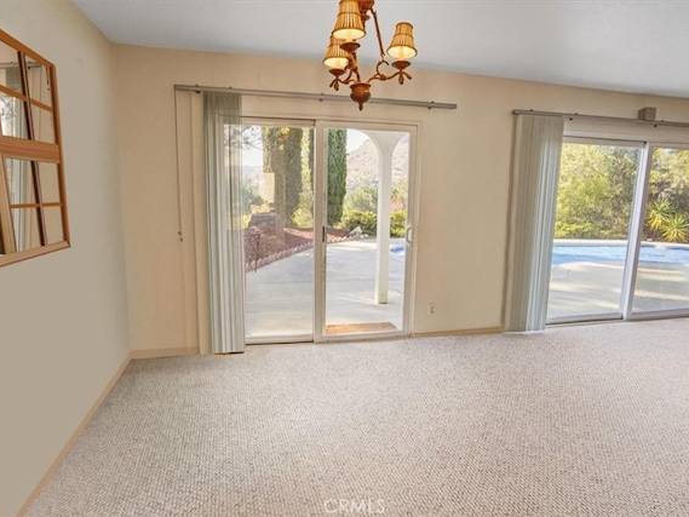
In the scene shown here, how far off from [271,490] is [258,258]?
6.61ft

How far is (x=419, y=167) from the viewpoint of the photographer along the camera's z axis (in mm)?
3669

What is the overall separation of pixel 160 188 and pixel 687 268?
224 inches

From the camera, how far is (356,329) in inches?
154

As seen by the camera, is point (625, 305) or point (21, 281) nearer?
point (21, 281)

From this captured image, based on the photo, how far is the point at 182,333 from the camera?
3.44m

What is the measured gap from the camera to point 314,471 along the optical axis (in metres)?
2.01

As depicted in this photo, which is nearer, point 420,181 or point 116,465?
point 116,465

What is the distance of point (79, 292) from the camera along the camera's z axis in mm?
2327

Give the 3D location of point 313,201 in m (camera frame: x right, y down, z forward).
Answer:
(-0.27, -0.49, 3.54)

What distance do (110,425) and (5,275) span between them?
118cm

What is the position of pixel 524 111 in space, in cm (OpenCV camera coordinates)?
(165, -134, 372)

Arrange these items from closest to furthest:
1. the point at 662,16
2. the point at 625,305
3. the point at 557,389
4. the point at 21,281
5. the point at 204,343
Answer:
the point at 21,281, the point at 662,16, the point at 557,389, the point at 204,343, the point at 625,305

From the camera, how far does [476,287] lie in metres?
3.98

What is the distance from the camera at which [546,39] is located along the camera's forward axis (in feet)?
9.03

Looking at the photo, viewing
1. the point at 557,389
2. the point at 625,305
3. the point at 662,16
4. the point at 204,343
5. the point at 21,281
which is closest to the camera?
the point at 21,281

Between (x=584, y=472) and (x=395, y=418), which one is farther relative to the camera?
(x=395, y=418)

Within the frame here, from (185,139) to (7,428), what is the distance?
7.32 ft

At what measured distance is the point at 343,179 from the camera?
3635 mm

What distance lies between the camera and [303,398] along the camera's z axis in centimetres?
273

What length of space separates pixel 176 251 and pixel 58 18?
5.50ft

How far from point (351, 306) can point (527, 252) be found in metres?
1.81

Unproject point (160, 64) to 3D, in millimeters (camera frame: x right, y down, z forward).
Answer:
(-1378, -1452, 3095)
